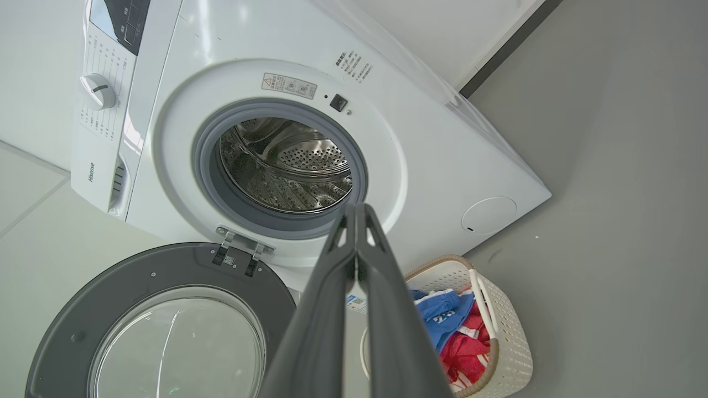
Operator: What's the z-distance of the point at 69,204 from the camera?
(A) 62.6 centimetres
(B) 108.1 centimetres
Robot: B
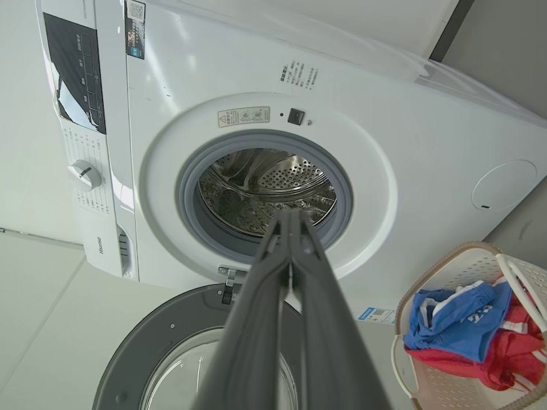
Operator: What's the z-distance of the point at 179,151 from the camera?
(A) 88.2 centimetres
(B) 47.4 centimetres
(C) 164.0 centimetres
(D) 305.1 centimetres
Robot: B
